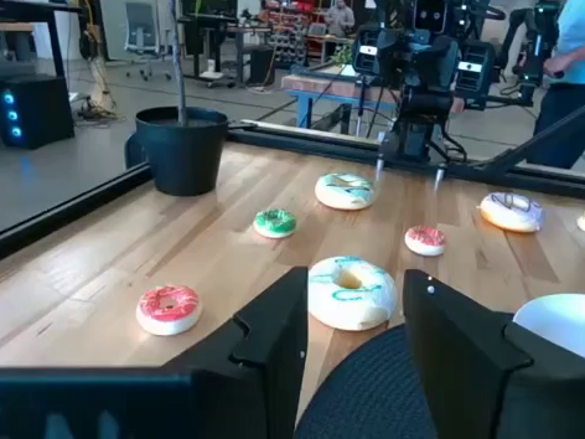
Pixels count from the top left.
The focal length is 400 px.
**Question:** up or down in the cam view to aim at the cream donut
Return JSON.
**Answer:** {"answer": "down"}

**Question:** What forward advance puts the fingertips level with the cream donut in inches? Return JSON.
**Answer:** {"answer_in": 8.0}

